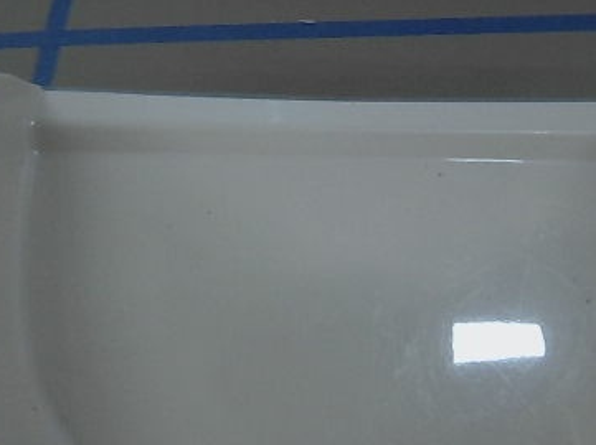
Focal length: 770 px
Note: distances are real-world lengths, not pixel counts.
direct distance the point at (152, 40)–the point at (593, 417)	10.2 inches.
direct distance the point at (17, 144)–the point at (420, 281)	6.1 inches.
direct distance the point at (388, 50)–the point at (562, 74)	3.1 inches.
